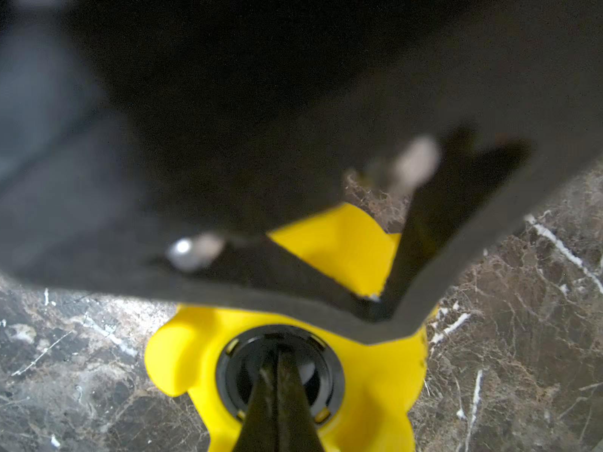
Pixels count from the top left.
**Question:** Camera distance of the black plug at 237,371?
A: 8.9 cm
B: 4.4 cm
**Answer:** A: 8.9 cm

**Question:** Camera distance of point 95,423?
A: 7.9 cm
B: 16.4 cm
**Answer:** B: 16.4 cm

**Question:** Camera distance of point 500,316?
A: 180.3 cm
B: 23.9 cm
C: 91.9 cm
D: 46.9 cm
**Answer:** B: 23.9 cm

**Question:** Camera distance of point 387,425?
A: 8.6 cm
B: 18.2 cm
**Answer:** A: 8.6 cm

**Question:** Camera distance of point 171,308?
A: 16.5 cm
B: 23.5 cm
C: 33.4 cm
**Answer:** A: 16.5 cm

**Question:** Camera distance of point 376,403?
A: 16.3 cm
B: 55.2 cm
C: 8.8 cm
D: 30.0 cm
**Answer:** C: 8.8 cm

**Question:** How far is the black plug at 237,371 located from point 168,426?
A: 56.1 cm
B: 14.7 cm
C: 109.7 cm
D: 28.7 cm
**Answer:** B: 14.7 cm

